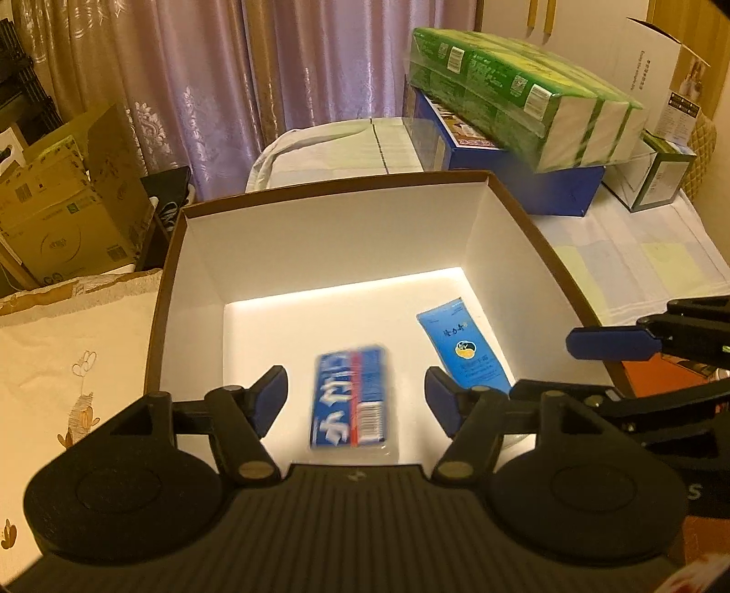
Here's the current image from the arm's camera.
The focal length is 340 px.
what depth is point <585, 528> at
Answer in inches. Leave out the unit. 1.4
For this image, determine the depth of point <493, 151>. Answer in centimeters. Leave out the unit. 32.8
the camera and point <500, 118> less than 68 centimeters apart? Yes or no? Yes.
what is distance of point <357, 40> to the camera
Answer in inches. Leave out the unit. 41.5
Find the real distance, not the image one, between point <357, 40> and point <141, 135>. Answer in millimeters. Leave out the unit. 996
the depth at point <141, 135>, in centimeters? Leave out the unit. 115.9
